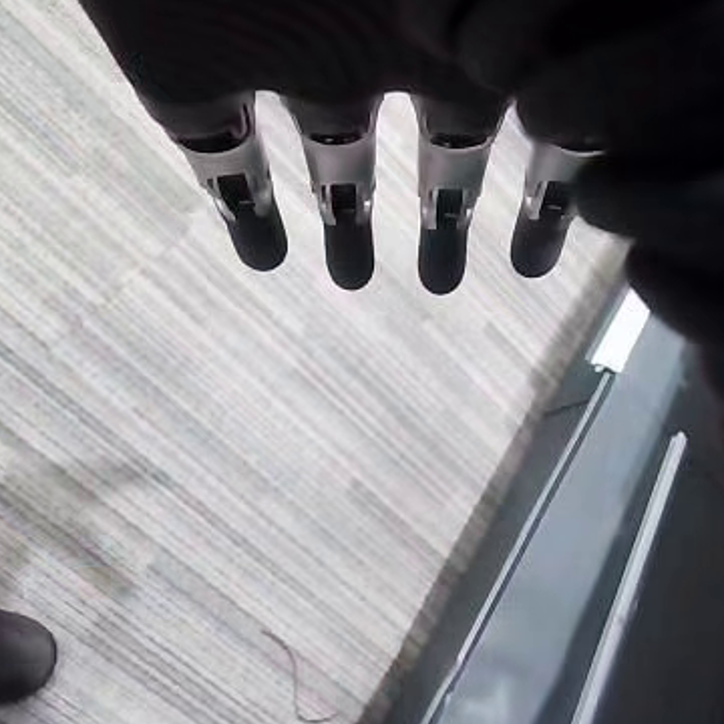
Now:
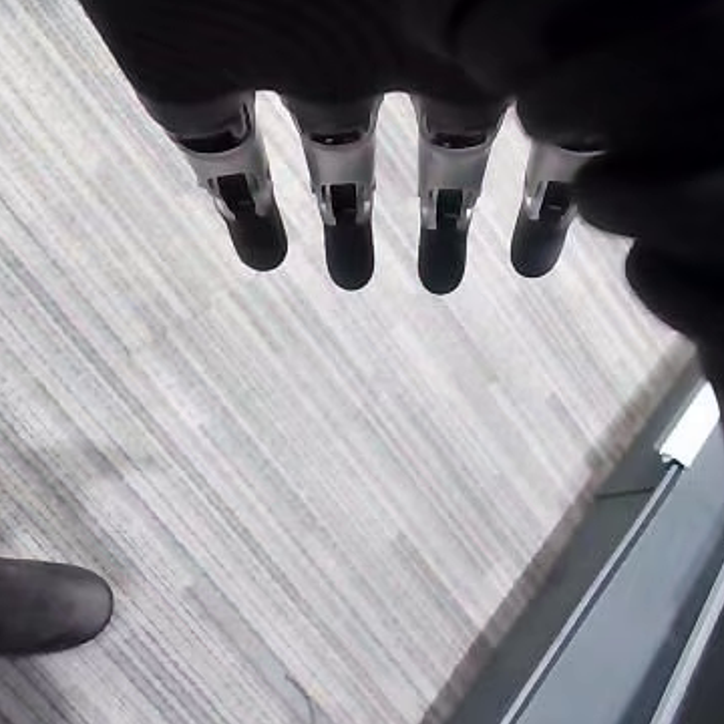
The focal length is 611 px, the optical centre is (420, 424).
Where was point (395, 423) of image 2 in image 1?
[331, 375]
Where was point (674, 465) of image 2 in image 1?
[606, 373]
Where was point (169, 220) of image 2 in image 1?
[62, 205]
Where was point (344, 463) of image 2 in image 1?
[287, 422]
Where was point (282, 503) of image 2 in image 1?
[230, 470]
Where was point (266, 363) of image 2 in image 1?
[189, 335]
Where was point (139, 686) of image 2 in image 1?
[119, 664]
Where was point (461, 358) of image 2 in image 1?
[389, 301]
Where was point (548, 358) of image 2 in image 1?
[477, 288]
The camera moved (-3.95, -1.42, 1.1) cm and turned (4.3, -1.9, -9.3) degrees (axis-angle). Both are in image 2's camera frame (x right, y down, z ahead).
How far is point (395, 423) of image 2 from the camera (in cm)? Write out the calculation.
Same point in image 1: (331, 375)
Lens distortion: small
With the camera's turn undone = (331, 375) rotated by (-4.3, 1.9, 9.3) degrees = (357, 409)
Disparity in x = 357 - 395 = -38 px
Pixels from centre = 357 - 420 = -63 px
Depth = (focal length * move right - pixels from centre * move ahead) / disparity = (611 * (-3.95) - (-63) * 1.1) / (-38) = (-2413.45 - (-69.3)) / (-38) = -2344.15 / (-38) = 61.7 cm
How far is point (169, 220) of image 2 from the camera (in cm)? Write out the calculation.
Same point in image 1: (62, 205)
Lens distortion: small
With the camera's turn undone = (62, 205) rotated by (-4.3, 1.9, 9.3) degrees = (132, 208)
Disparity in x = 132 - 169 = -37 px
Pixels from centre = 132 - 420 = -288 px
Depth = (focal length * move right - pixels from centre * move ahead) / disparity = (611 * (-3.95) - (-288) * 1.1) / (-37) = (-2413.45 - (-316.8)) / (-37) = -2096.65 / (-37) = 56.7 cm
